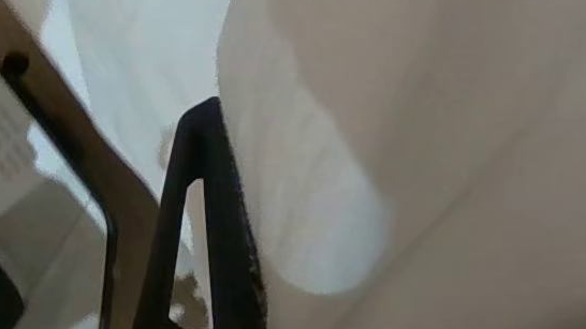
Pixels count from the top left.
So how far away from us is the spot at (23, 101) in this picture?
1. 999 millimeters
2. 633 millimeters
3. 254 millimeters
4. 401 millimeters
2
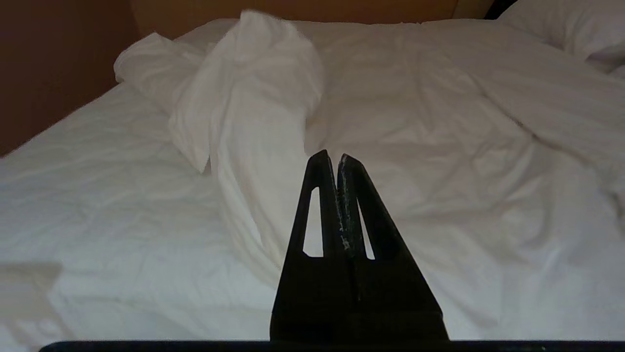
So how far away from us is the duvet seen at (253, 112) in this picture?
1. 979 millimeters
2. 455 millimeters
2
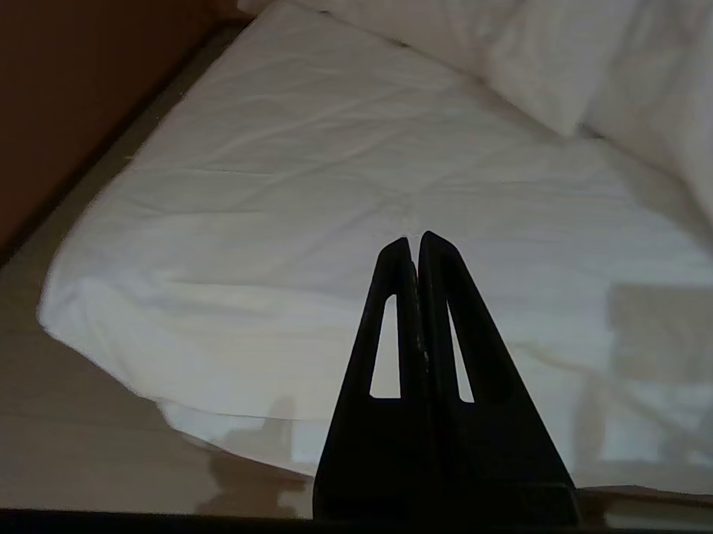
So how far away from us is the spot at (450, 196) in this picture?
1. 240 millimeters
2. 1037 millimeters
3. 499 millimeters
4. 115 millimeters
3
